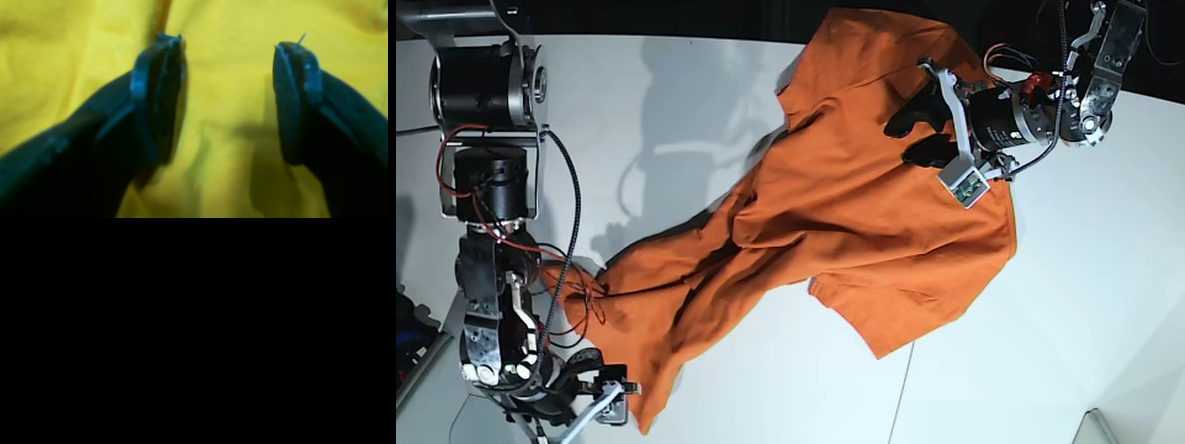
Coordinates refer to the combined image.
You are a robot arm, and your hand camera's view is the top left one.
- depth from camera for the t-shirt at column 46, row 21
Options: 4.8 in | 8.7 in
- 4.8 in
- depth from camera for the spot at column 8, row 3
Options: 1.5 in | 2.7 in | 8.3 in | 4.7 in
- 4.7 in
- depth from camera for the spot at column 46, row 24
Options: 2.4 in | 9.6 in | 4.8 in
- 4.8 in
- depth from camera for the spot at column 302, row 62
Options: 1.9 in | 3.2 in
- 3.2 in
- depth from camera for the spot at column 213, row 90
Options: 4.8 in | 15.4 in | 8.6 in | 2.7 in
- 4.8 in
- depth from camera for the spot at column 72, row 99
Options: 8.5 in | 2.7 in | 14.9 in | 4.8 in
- 4.8 in
